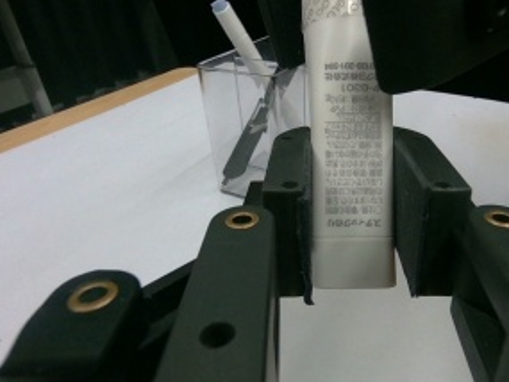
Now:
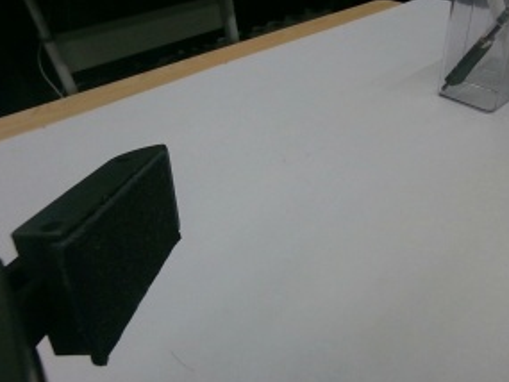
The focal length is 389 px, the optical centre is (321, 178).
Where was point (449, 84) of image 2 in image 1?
[228, 178]
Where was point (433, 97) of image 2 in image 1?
[215, 194]
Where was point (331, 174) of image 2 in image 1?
hidden
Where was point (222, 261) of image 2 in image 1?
out of view
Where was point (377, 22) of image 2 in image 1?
[169, 96]
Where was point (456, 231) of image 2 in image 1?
out of view
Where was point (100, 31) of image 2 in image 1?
out of view
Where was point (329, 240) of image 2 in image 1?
out of view
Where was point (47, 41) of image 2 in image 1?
out of view
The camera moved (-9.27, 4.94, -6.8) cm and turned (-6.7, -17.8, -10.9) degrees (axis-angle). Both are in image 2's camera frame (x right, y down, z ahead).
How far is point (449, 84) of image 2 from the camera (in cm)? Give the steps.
Same point in image 1: (228, 178)
Lens distortion: small
Corrected for the turn = (228, 178) rotated by (6.7, 17.8, 10.9) degrees = (356, 127)
Disparity in x = 356 - 449 = -93 px
Pixels from centre = 356 - 321 = 35 px
Depth = (focal length * move right - pixels from centre * move ahead) / disparity = (389 * (-9.27) - 35 * (-6.8)) / (-93) = (-3606.03 - (-238)) / (-93) = -3368.03 / (-93) = 36.2 cm
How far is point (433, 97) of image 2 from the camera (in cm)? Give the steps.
Same point in image 1: (215, 194)
Lens distortion: small
Corrected for the turn = (215, 194) rotated by (6.7, 17.8, 10.9) degrees = (341, 140)
Disparity in x = 341 - 433 = -92 px
Pixels from centre = 341 - 321 = 20 px
Depth = (focal length * move right - pixels from centre * move ahead) / disparity = (389 * (-9.27) - 20 * (-6.8)) / (-92) = (-3606.03 - (-136)) / (-92) = -3470.03 / (-92) = 37.7 cm
